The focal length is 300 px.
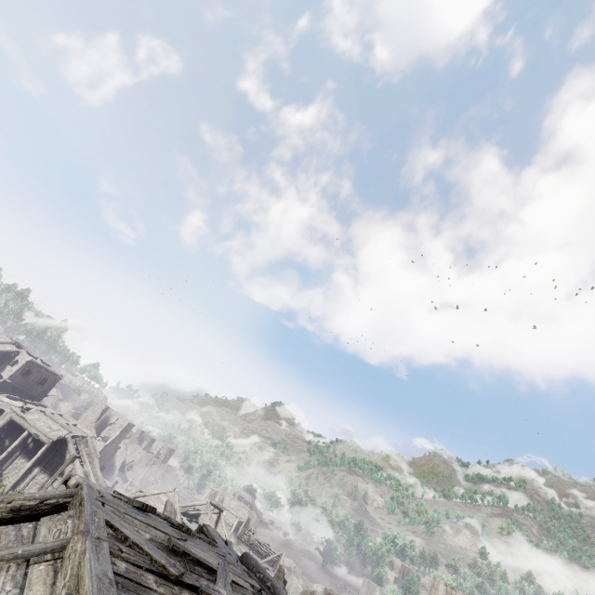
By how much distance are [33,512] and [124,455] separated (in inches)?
3153

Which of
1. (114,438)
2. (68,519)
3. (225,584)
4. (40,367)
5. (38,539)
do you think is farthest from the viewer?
(114,438)

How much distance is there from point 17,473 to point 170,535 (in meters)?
33.4

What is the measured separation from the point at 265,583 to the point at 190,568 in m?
4.82

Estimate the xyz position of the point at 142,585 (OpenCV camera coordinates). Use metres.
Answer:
(-2.52, 4.69, 4.85)

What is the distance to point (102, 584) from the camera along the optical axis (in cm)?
403

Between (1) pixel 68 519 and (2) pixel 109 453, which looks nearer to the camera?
(1) pixel 68 519

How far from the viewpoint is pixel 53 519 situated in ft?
18.6

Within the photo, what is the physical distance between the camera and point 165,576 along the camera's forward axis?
535 cm

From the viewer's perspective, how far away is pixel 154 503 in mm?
32594

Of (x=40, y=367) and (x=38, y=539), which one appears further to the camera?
(x=40, y=367)

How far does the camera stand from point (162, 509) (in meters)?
32.1

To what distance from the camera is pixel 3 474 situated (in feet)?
90.7

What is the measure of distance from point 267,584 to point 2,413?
116ft

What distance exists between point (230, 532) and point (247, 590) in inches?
2039

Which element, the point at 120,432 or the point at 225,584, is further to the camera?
the point at 120,432

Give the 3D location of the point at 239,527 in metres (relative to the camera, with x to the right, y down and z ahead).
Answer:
(-12.05, 47.71, 61.69)

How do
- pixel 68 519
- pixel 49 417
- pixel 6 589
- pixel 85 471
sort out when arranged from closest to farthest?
1. pixel 6 589
2. pixel 68 519
3. pixel 85 471
4. pixel 49 417

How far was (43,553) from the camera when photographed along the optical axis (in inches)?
182

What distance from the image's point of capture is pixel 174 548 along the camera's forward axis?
6488 mm

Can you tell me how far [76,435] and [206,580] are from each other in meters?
34.1

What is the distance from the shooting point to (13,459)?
2822 cm

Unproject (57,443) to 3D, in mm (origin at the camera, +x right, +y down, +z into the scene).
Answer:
(-23995, 14620, 29703)
